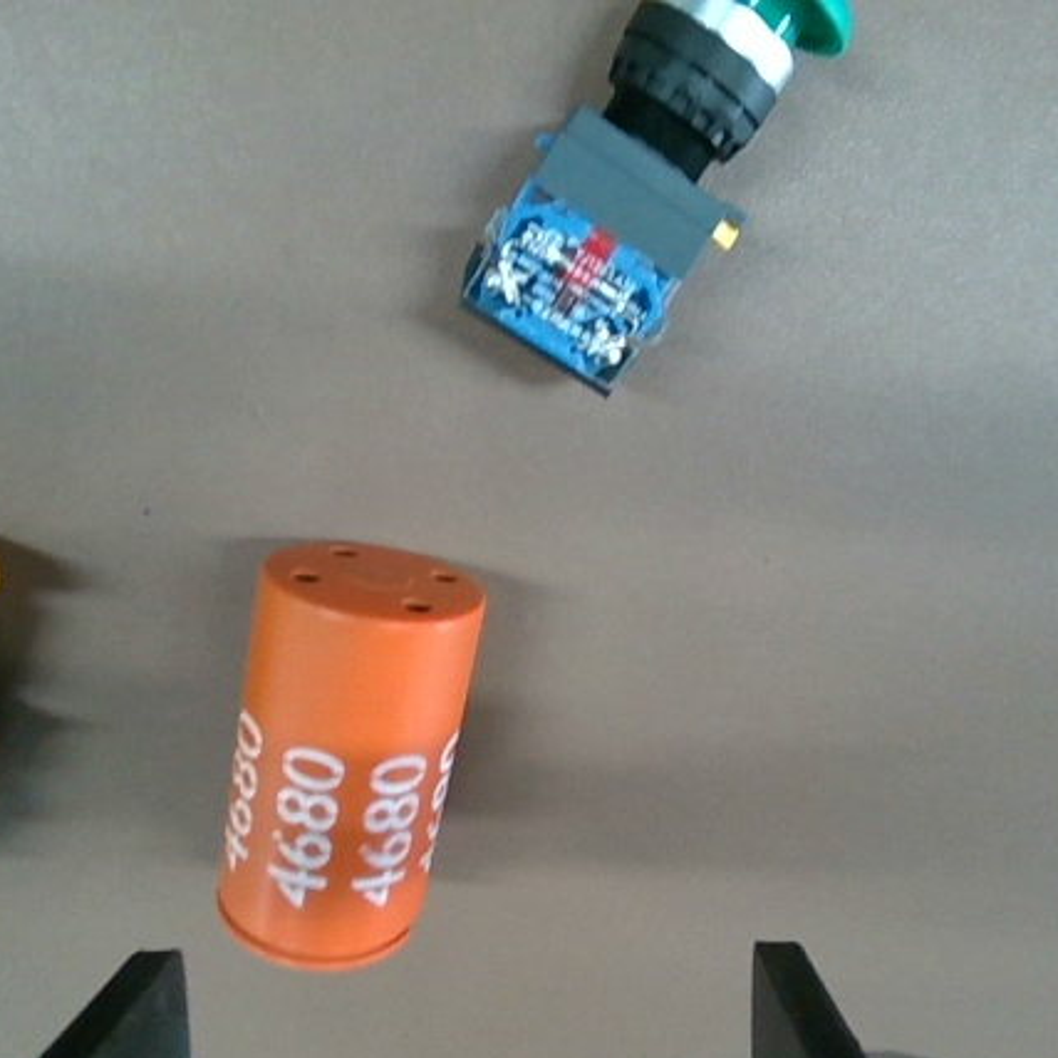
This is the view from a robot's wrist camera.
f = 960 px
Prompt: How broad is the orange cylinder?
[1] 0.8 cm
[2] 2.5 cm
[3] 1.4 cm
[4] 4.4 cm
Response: 4

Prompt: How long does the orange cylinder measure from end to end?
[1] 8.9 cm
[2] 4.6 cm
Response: 1

